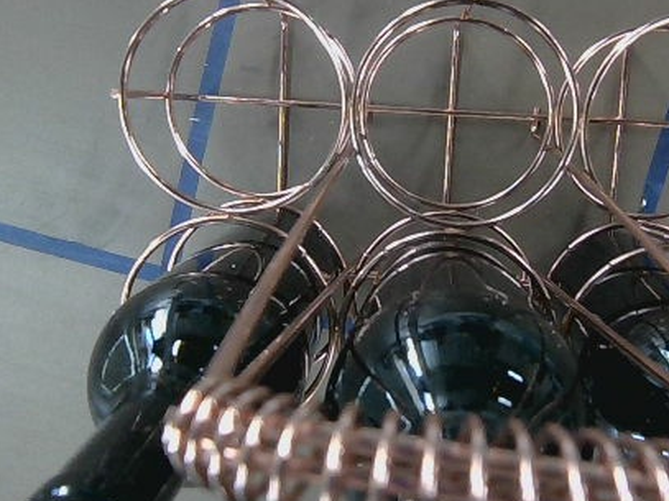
Q1. How far is the coiled handle near x=539, y=488 from me, looking through this camera?
A1. 8.6 cm

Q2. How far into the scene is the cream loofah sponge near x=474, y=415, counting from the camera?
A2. Not in this picture

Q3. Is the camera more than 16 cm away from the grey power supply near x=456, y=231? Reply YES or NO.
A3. Grey power supply not visible

Q4. Please determine whether the surface at x=252, y=173 is closer to the camera than the surface at x=525, y=449. Reply YES or NO.
A4. NO

